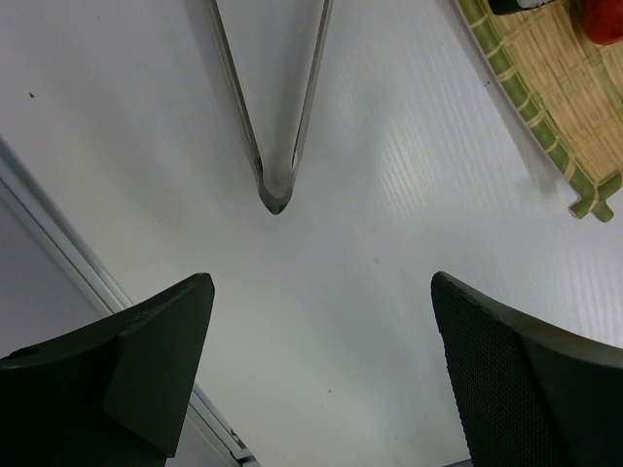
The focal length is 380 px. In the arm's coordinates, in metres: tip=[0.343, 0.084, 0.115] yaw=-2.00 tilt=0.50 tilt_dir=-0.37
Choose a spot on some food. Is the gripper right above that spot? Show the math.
Food: pixel (602, 17)
Where the gripper would land: (326, 208)
Offset right in the image ≈ 0.129 m
Offset up in the image ≈ 0.101 m
Image right, in the arm's axes = (cos(yaw), sin(yaw)) = (cos(-2.00), sin(-2.00)) = (-0.416, -0.909)
Image up, in the arm's axes = (-sin(yaw), cos(yaw)) = (0.909, -0.416)
Move = offset right · image right + offset up · image up = 0.129 · (-0.416, -0.909) + 0.101 · (0.909, -0.416) = (0.038, -0.159) m
Goal = tip + move = (0.343, 0.084) + (0.038, -0.159) = (0.381, -0.075) m
Distance to move = √(0.038² + (-0.159)²) = 0.163 m
Lined up (within 0.02 m)? 0.163 ≥ 0.02, so no
